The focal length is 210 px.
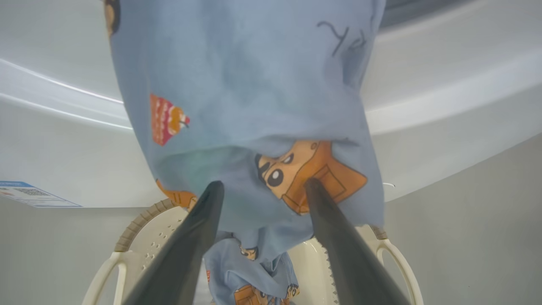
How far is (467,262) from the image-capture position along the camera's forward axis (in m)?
0.377

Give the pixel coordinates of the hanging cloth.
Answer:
(254, 105)

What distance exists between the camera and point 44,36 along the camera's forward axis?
0.323ft

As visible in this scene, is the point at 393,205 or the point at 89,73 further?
the point at 393,205

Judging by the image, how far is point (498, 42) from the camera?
11.8 centimetres

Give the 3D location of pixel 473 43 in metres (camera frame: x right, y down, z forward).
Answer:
(0.123, -0.062, 0.119)

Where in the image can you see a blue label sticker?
[30,193]

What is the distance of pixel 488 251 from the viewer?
39.5cm

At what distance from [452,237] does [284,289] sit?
14.89 inches

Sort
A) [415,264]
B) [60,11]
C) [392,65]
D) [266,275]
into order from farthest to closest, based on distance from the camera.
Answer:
[415,264], [266,275], [392,65], [60,11]

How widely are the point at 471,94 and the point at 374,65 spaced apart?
85mm

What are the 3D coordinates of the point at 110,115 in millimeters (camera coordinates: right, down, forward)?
(-107, -20, 136)

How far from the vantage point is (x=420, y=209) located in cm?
41.6

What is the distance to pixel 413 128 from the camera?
16.8cm

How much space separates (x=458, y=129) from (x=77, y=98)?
0.289m

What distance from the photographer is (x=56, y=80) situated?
11.8 centimetres

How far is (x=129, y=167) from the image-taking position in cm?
19.7

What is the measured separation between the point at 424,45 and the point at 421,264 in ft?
1.332

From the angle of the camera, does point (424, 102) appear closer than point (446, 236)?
Yes
